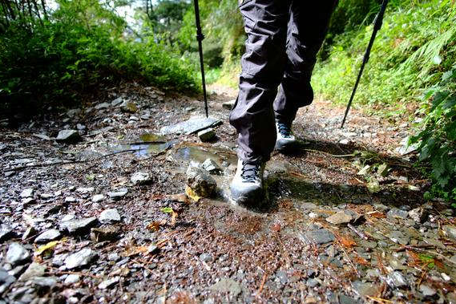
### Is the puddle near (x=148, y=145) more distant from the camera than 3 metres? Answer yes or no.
no

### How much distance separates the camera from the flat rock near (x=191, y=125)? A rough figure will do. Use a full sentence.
The camera sees the flat rock near (x=191, y=125) at a depth of 1.68 metres.

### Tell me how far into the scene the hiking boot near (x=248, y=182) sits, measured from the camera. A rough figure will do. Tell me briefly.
The hiking boot near (x=248, y=182) sits 1.03 metres from the camera.

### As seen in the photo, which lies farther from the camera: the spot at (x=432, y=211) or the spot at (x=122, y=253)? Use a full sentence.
Between the spot at (x=432, y=211) and the spot at (x=122, y=253), the greater distance from the camera belongs to the spot at (x=432, y=211).

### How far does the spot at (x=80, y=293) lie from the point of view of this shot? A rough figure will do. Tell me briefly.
The scene depth at the spot at (x=80, y=293) is 0.68 metres.

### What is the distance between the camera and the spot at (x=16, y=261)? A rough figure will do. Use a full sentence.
The spot at (x=16, y=261) lies at roughly 0.72 metres from the camera.

